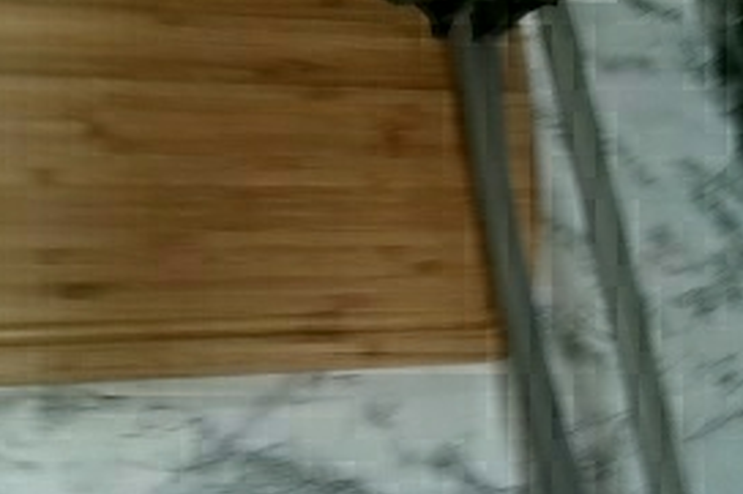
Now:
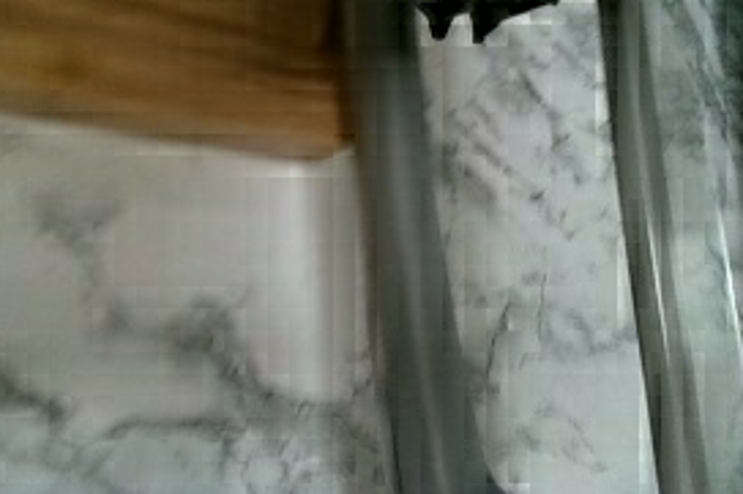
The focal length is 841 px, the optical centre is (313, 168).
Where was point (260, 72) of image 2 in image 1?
[457, 329]
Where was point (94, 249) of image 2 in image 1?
[392, 427]
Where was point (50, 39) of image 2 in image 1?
[361, 339]
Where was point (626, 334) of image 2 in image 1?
[711, 427]
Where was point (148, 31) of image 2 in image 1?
[401, 323]
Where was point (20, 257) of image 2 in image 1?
[362, 436]
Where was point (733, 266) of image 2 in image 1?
out of view
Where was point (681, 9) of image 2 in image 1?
[725, 206]
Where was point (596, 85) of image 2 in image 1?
[669, 270]
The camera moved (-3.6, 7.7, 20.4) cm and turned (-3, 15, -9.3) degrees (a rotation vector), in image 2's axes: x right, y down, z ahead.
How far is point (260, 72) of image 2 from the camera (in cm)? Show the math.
In image 1: (457, 329)
Lens distortion: small
Corrected for the turn = (457, 329) rotated by (3, -15, 9.3) degrees = (212, 286)
Shift in y = 286 - 72 = 214 px
Pixels from centre = 286 - 168 = 118 px
Depth = (focal length * move down - pixels from centre * move ahead) / shift = (841 * 7.7 - 118 * 20.4) / 214 = (6475.7 - 2407.2) / 214 = 4068.5 / 214 = 19.0 cm
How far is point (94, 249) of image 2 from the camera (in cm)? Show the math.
In image 1: (392, 427)
Lens distortion: small
Corrected for the turn = (392, 427) rotated by (3, -15, 9.3) degrees = (132, 375)
Shift in y = 375 - 249 = 126 px
Pixels from centre = 375 - 168 = 207 px
Depth = (focal length * move down - pixels from centre * move ahead) / shift = (841 * 7.7 - 207 * 20.4) / 126 = (6475.7 - 4222.8) / 126 = 2252.9 / 126 = 17.9 cm
